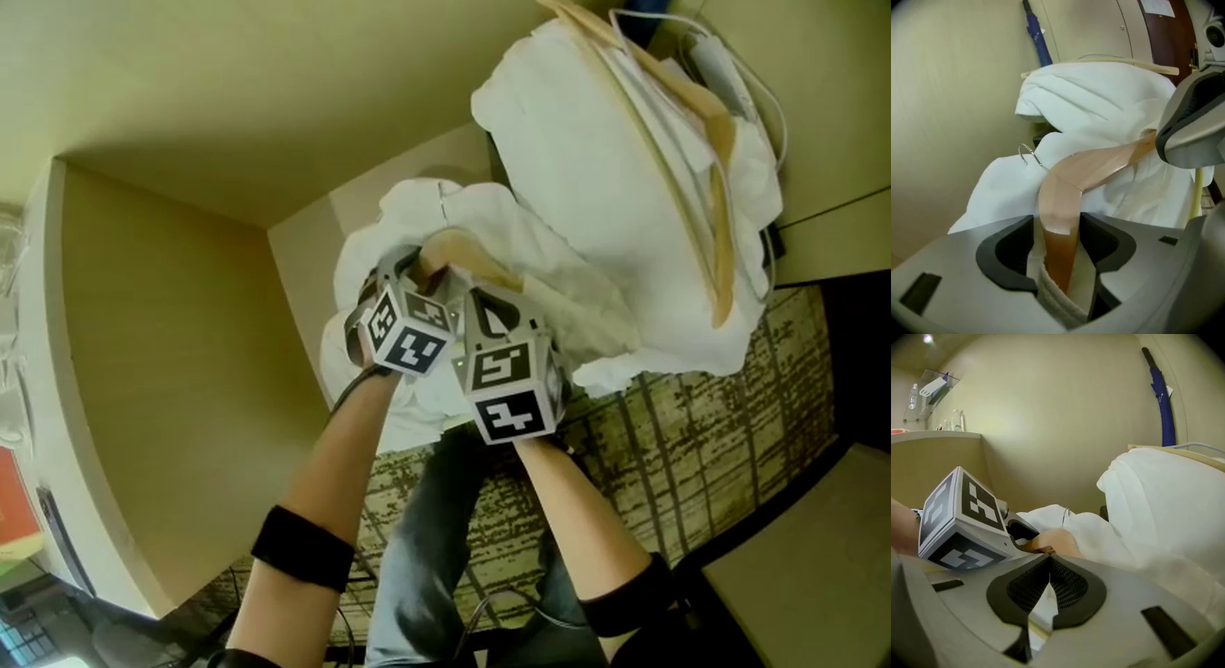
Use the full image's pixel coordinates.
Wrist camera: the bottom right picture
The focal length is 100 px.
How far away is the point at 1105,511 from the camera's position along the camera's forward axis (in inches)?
10.90

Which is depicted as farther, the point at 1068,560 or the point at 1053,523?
the point at 1053,523

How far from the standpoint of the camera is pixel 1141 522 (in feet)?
0.416

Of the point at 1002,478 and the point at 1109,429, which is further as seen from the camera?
the point at 1002,478

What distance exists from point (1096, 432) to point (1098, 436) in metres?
0.015

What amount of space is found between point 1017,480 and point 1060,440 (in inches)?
10.34

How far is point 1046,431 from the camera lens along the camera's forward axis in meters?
0.345

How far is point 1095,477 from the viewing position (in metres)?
0.400

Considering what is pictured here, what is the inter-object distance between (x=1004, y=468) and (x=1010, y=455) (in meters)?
0.073

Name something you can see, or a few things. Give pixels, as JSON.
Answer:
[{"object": "blue umbrella", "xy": [1159, 400]}, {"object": "bathrobe", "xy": [1102, 536]}, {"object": "shelf", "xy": [939, 386]}]

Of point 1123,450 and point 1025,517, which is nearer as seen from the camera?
point 1025,517

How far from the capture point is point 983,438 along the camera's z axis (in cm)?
36.7

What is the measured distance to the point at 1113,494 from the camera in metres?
0.199

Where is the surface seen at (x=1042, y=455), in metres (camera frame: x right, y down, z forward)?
(-0.064, -0.191, 0.385)

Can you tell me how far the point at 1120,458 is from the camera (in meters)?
0.220

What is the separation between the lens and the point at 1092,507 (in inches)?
17.85

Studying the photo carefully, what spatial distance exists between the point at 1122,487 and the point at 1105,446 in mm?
255

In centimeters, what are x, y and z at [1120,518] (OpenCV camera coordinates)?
(11.9, 3.4, 17.2)
